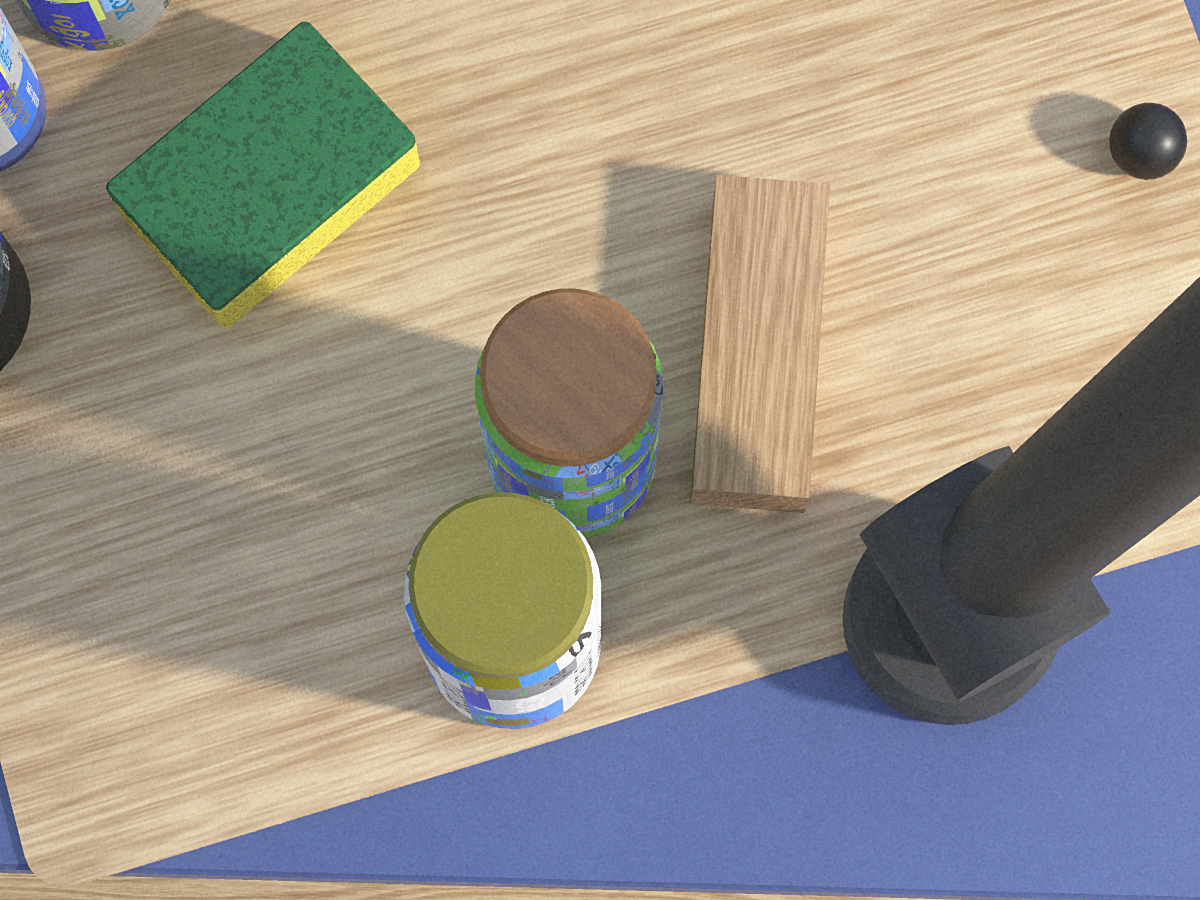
Please give distance of the ball seen at x=1148, y=141 from the jar seen at x=506, y=609. I need it in inches. Use a full sentence.
A straight line from the ball seen at x=1148, y=141 to the jar seen at x=506, y=609 would be 13.2 in long.
What depth would a depth sensor at the camera report for the ball seen at x=1148, y=141 in inches? Use a full sentence.
As far as I can tell, the ball seen at x=1148, y=141 is 41.5 in from the camera.
Measure the block seen at x=760, y=344 to the sponge seen at x=265, y=174, straight line. I need it in inches. Use a full sentence.
distance from the block seen at x=760, y=344 to the sponge seen at x=265, y=174 is roughly 8.0 in
nearer the camera? the sponge seen at x=265, y=174 or point x=475, y=624
Use a full sentence.
Weighing the sponge seen at x=265, y=174 against point x=475, y=624 for camera distance, the nearer is point x=475, y=624.
